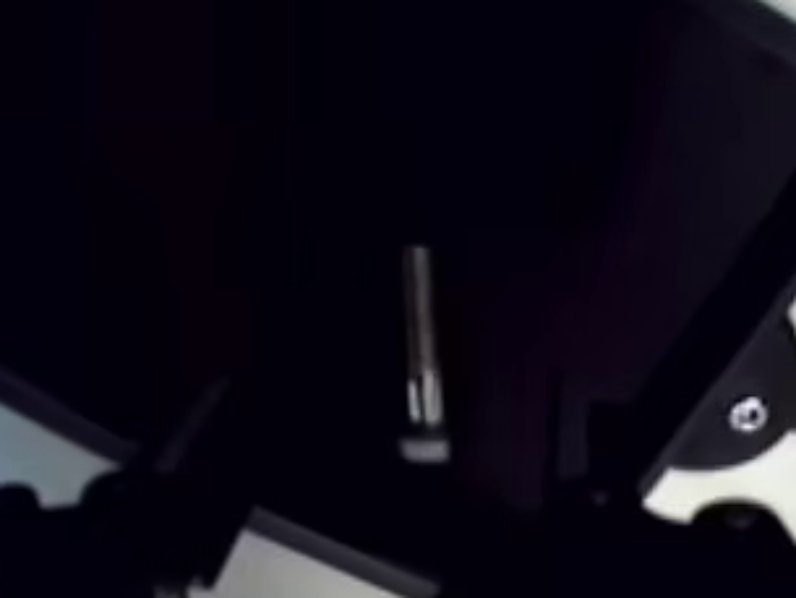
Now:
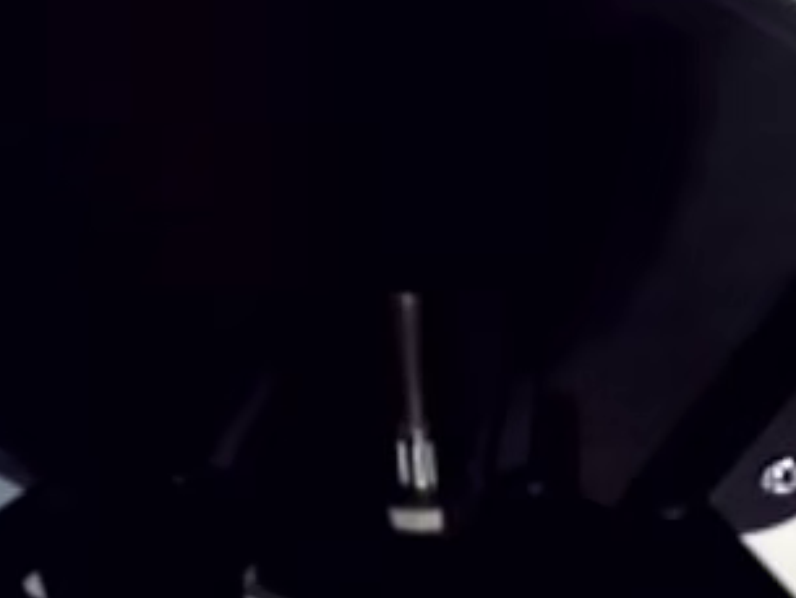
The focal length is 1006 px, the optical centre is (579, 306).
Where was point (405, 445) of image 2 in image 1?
[416, 384]
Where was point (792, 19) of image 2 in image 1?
[739, 9]
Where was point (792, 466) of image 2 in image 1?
[757, 406]
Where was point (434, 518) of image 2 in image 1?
[442, 448]
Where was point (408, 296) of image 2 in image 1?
[419, 249]
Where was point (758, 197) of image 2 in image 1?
[717, 163]
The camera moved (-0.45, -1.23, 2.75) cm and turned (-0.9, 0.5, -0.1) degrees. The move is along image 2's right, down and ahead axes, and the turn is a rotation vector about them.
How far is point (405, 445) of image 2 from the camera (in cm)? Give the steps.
Same point in image 1: (416, 384)
Lens distortion: small
Corrected for the turn = (416, 384) rotated by (0.9, -0.5, 0.1) degrees = (407, 368)
Disparity in y = 368 − 445 = -77 px
Pixels from centre = 368 − 306 = 62 px
Depth = (focal length × move down − pixels from centre × move ahead) ÷ disparity = (1006 × (-1.23) − 62 × 2.75) ÷ (-77) = (-1237.38 − 170.5) ÷ (-77) = -1407.88 ÷ (-77) = 18.3 cm
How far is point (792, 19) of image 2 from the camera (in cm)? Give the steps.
Same point in image 1: (739, 9)
Lens distortion: too large to triangulate
Estimated depth ≈ 13.8 cm
